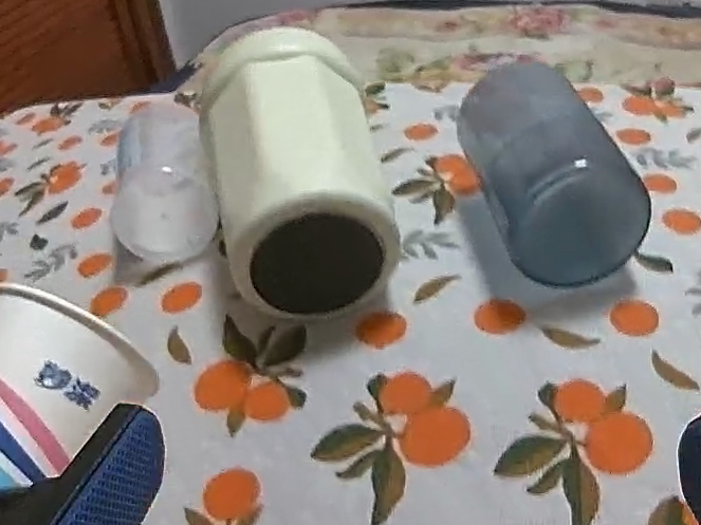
Suppose the frame were flipped horizontally; would the cream tumbler then be leftward of the blue translucent cup @ [565, 198]?
(A) yes (B) no
Answer: B
If a flash went off at the camera, which object would its light reach first, the white paper cup @ [48, 369] or the cream tumbler?
(A) the white paper cup (B) the cream tumbler
Answer: A
With a depth crop keeping only points farther than some threshold, which of the cream tumbler or the white paper cup @ [48, 369] could be kept while the other is removed?
(A) the cream tumbler (B) the white paper cup
Answer: A
In image pixels, stepping by dx = x of the white paper cup @ [48, 369] minus x of the cream tumbler moves you which way, left or right?
(A) right (B) left
Answer: B
From which side should air be blown at the white paper cup @ [48, 369] to move it away from the photo's middle, left or right?
(A) right (B) left
Answer: A
Which of the white paper cup @ [48, 369] or the cream tumbler has the larger y coordinate if y increases downward in the image?
(A) the cream tumbler (B) the white paper cup
Answer: B
